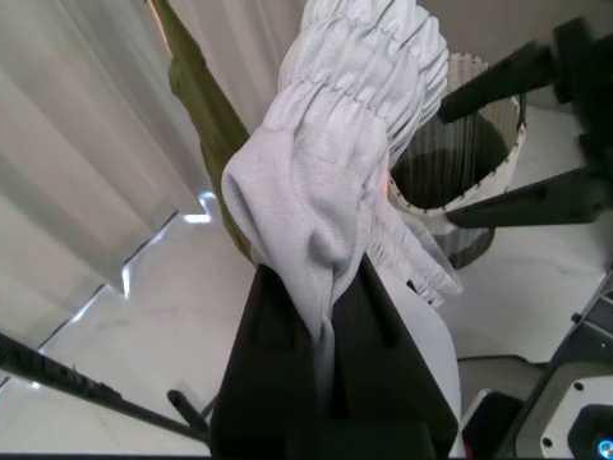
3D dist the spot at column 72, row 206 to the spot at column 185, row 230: 0.444 metres
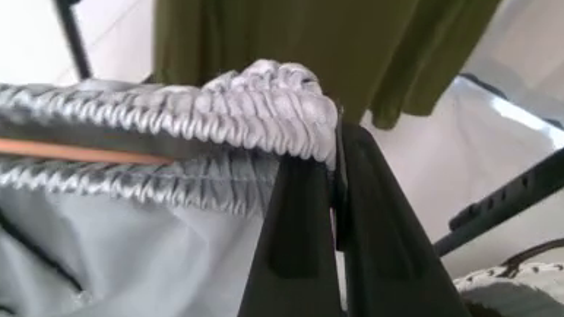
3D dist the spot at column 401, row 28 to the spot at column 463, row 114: 0.948 metres
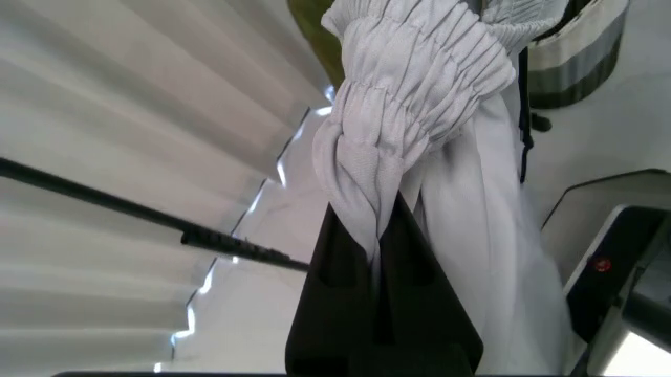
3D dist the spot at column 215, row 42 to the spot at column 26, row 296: 1.054 metres
